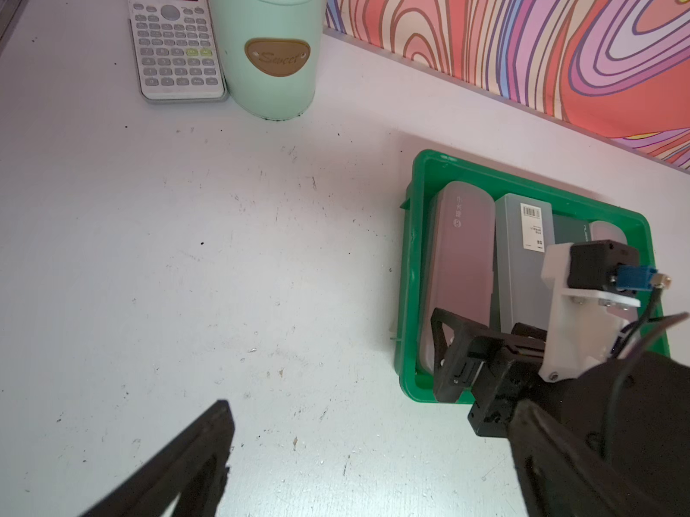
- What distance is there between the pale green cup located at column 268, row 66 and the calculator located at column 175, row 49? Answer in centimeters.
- It comes to 12.7 cm.
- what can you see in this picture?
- a robot gripper and arm over a white surface, with a green bin of cases, a calculator, a mint green container and a colorful swirly pattern at the back.
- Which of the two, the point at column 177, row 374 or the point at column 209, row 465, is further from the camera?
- I'd go with the point at column 177, row 374.
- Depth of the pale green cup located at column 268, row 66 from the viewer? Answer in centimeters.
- That's 27.9 cm.
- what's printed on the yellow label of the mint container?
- the label is brown, and it seems to say "swift"
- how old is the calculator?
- i can't tell its age from a photo.
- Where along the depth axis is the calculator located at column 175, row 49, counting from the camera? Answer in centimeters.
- Somewhere near 32.6 cm.
